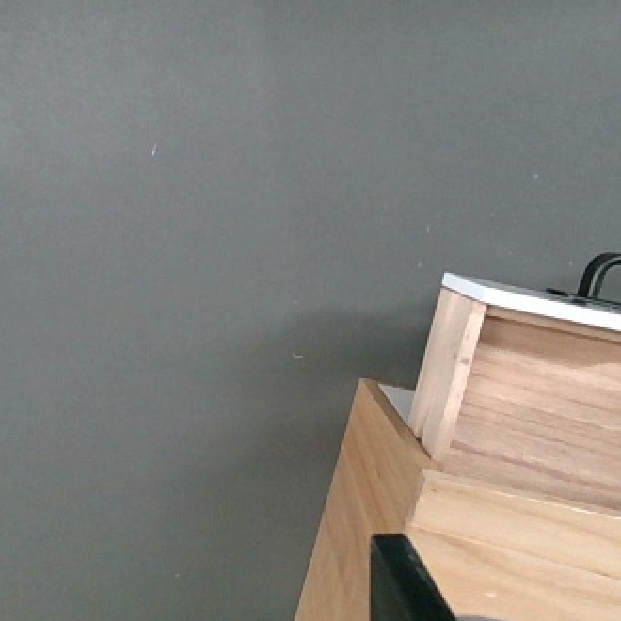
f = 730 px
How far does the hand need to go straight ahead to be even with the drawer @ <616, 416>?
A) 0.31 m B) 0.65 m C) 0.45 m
A
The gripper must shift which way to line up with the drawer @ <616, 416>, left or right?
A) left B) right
B
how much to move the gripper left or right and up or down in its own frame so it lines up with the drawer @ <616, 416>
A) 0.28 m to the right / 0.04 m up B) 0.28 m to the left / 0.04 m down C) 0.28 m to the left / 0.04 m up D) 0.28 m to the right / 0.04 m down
D
